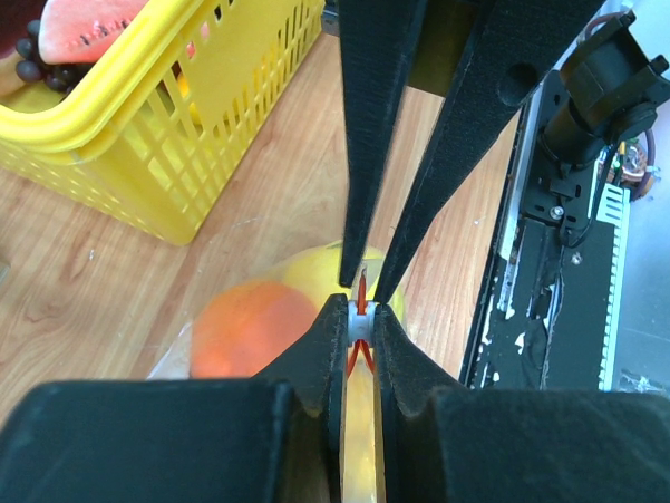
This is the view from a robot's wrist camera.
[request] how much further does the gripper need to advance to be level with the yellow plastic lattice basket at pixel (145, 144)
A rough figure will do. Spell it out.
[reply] twelve centimetres
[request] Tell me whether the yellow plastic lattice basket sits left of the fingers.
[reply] yes
